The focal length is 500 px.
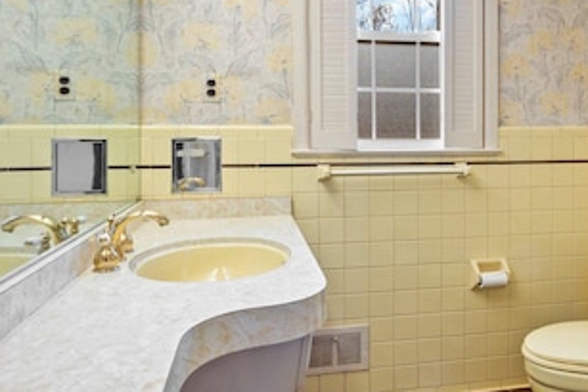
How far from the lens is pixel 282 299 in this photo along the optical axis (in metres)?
1.17

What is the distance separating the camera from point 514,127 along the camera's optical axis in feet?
7.11

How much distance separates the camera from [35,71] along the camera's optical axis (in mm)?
1315

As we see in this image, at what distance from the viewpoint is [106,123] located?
174cm

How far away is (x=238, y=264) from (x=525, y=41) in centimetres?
159

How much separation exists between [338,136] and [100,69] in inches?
36.6

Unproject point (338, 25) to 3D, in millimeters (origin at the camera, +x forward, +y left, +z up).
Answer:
(2053, -194, 729)

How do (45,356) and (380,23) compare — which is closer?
(45,356)

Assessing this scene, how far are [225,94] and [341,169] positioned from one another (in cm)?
58

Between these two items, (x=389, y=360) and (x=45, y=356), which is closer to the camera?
(x=45, y=356)

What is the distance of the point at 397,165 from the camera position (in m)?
2.15

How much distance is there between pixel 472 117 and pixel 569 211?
658 mm

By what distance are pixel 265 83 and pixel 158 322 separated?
1.25 m

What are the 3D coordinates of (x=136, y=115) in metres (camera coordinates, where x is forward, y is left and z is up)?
(2.06, 0.60, 0.33)

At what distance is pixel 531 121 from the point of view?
7.13ft

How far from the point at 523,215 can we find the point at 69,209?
1816mm

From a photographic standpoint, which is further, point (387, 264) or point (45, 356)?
point (387, 264)

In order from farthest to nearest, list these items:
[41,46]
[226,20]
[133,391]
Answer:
[226,20] → [41,46] → [133,391]

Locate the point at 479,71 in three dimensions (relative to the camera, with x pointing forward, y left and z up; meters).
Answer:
(2.12, -0.84, 0.56)

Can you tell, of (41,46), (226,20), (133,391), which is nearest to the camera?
(133,391)

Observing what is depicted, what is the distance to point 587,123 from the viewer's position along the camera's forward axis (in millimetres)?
2189

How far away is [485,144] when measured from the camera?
7.08ft

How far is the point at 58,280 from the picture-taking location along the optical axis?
131cm
